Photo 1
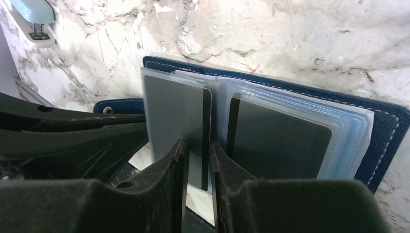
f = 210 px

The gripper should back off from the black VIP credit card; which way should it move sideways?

left

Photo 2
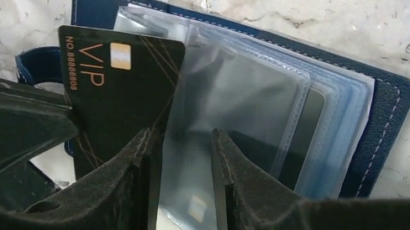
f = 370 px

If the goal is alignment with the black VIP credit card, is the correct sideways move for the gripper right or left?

left

